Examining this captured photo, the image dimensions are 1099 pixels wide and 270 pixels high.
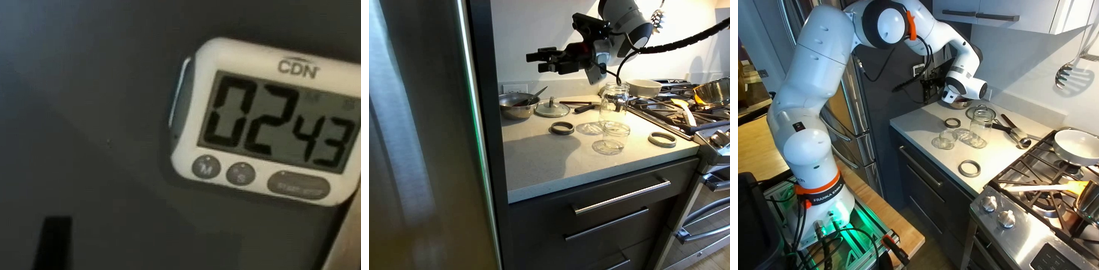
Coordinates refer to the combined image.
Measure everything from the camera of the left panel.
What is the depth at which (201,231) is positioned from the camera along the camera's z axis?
303mm

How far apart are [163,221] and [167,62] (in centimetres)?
7.9

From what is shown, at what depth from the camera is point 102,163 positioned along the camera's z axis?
0.289 metres

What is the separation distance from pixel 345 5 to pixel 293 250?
11.7 cm

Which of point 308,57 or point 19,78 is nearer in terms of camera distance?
point 308,57

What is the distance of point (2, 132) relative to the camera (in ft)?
0.929

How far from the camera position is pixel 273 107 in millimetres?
257

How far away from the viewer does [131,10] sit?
0.265 meters

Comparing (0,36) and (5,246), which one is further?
(5,246)

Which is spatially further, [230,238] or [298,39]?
[230,238]

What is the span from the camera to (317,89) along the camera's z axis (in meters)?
0.255

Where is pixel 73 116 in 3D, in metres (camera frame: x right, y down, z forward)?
(-0.050, -0.008, 0.281)

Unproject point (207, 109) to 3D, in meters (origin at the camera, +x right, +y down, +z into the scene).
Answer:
(0.010, -0.010, 0.256)

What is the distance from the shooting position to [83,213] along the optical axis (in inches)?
11.78

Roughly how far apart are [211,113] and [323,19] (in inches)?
2.43

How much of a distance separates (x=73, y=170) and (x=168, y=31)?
80mm

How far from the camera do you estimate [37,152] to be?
0.941 ft
